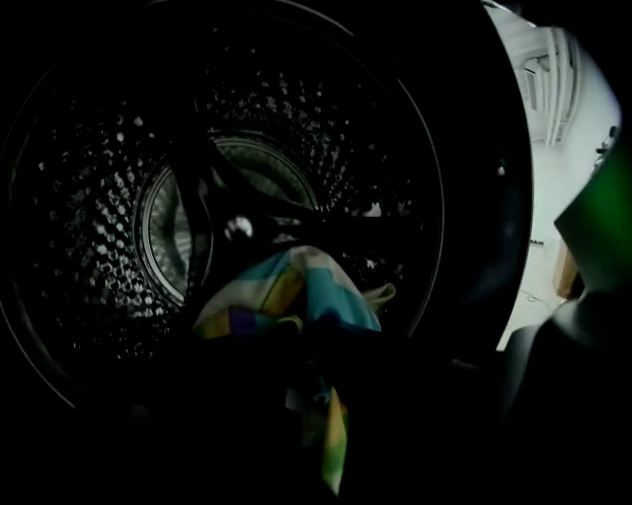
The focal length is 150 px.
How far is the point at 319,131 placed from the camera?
0.27 meters

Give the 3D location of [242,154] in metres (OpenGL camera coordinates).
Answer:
(-0.184, 0.254, -0.330)

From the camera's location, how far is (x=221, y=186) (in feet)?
1.02

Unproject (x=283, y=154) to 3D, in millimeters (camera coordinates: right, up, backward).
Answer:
(-81, 275, -376)

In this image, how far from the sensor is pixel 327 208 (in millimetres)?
444

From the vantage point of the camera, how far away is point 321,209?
462 mm

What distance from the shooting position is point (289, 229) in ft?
1.44

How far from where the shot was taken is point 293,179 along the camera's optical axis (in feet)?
1.35

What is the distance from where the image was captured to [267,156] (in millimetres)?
361

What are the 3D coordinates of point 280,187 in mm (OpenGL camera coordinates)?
(-89, 177, -395)

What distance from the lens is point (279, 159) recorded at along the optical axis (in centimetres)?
37.9

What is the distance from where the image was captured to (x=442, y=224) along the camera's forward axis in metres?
0.12
